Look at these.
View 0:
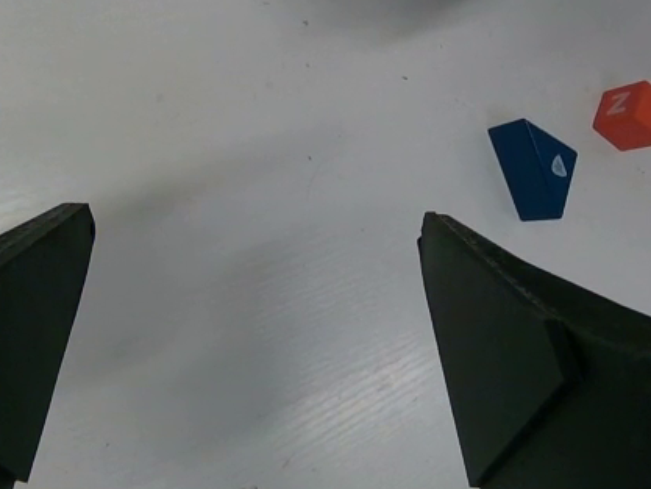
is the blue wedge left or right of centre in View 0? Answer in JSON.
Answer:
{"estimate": "right"}
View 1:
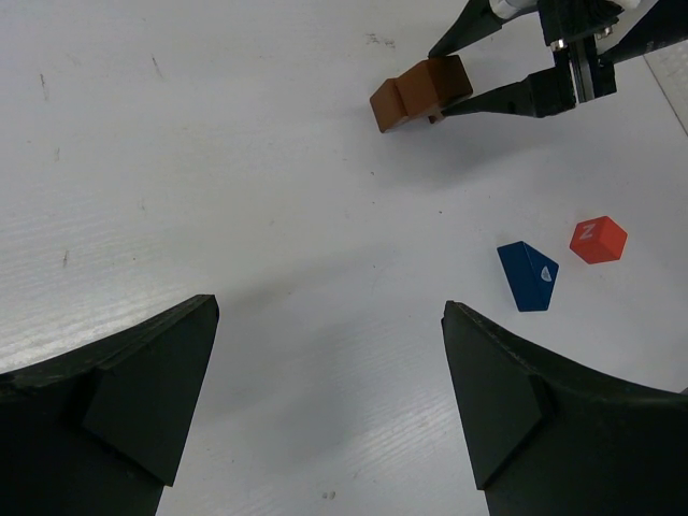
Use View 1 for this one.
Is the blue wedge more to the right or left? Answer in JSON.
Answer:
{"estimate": "right"}
